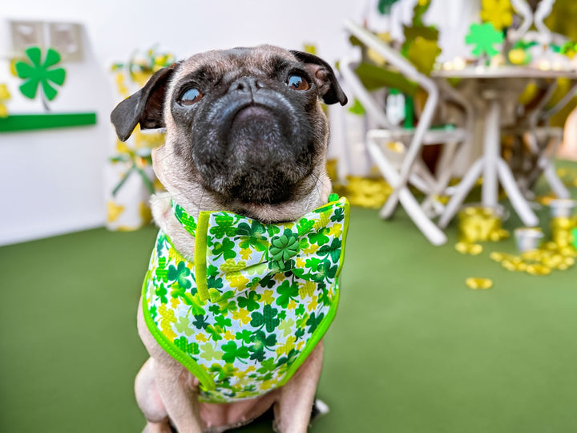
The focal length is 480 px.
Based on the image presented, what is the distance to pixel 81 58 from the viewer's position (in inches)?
115

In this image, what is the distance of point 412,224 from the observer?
2.97 metres

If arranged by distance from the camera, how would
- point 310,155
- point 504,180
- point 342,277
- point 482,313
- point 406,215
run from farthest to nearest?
1. point 406,215
2. point 504,180
3. point 342,277
4. point 482,313
5. point 310,155

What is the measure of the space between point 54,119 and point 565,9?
3.00m

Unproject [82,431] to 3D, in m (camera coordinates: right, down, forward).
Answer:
(-0.51, 0.53, 1.19)

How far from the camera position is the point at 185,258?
2.77 ft

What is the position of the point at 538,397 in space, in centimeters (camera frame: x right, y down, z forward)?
(66, 48, 126)

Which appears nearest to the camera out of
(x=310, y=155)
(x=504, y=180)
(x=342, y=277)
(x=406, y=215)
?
(x=310, y=155)

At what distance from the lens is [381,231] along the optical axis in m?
2.85

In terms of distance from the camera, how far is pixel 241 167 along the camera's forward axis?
0.76 m

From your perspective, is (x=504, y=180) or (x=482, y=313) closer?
(x=482, y=313)

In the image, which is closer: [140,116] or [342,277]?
[140,116]

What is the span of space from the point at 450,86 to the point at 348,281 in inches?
52.5

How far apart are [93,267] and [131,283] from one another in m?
0.35

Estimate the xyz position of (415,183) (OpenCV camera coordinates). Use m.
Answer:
(0.86, -0.23, 3.25)

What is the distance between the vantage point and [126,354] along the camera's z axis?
156cm

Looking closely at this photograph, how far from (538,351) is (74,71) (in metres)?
2.86

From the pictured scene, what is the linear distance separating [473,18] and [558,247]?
5.33ft

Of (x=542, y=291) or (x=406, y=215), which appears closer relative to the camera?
(x=542, y=291)

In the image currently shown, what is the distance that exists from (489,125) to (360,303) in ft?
4.63

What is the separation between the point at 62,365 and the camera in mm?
1502

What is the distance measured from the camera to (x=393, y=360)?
1473mm

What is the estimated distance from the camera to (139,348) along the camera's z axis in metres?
1.59
